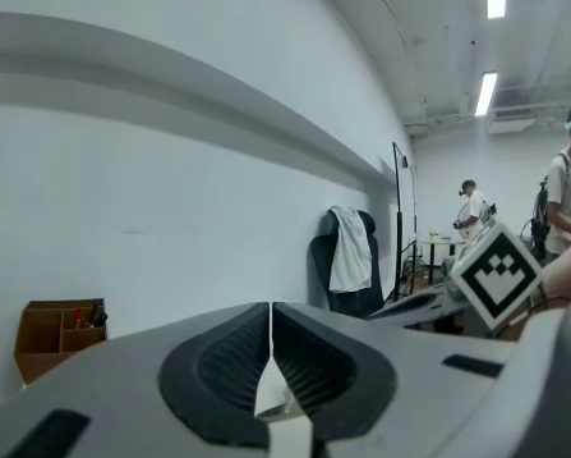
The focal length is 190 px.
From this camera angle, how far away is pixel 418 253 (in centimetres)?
346.2

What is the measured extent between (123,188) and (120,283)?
242 mm

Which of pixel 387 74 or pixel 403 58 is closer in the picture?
pixel 403 58

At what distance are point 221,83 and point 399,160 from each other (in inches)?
61.73

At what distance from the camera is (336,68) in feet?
3.06

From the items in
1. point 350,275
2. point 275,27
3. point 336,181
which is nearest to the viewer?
point 275,27

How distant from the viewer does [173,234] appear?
0.49m

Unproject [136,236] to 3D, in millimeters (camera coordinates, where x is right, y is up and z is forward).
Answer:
(-380, -28, 412)

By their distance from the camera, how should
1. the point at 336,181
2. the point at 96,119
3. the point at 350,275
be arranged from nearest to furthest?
the point at 96,119, the point at 350,275, the point at 336,181

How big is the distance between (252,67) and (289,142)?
40.8 cm

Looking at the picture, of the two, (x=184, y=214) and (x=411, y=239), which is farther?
(x=411, y=239)

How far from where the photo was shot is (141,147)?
397mm

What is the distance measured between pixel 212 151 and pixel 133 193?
27.9 centimetres

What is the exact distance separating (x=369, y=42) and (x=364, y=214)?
212.1 cm

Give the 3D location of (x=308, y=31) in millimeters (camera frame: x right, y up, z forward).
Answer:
(154, 1046, 724)

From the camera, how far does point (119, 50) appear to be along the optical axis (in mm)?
236

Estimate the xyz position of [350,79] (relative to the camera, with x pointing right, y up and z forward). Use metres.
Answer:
(0.488, 1.033, 1.103)

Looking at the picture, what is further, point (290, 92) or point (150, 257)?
point (290, 92)

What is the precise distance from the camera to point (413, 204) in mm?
2164

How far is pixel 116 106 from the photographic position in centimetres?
32.7

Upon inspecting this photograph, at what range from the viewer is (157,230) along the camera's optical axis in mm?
456

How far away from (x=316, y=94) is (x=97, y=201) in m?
0.90

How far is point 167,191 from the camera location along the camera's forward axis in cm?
46.8
